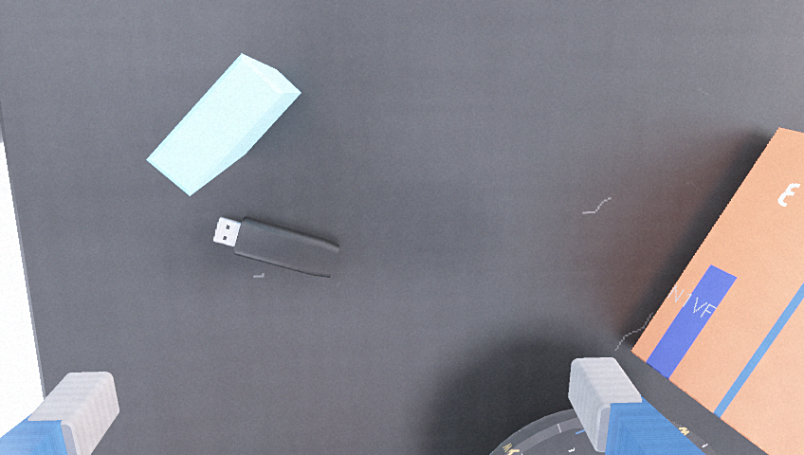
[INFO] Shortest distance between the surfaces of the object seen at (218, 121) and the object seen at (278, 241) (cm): 1.9
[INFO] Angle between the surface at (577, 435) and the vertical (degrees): 90
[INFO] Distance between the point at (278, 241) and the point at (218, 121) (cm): 8.2
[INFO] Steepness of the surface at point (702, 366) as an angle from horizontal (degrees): 72
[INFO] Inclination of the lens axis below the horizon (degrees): 75
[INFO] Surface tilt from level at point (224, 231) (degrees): 0
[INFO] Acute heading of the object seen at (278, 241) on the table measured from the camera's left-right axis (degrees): 18
